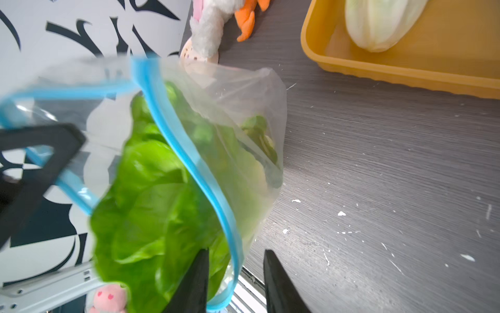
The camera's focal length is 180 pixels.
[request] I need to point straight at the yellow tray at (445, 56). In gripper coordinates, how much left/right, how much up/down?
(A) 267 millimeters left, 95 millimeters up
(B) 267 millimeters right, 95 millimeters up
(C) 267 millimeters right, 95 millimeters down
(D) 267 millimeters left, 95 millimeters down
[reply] B
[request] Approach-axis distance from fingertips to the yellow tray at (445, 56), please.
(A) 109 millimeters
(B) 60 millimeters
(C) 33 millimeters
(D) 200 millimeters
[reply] D
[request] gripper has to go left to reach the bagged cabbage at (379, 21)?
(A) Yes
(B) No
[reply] B
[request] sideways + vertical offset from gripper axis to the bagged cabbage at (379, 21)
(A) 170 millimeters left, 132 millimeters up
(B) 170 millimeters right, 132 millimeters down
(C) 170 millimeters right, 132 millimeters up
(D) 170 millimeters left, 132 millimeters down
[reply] C
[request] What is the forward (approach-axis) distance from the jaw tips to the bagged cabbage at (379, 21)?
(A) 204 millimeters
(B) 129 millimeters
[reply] A
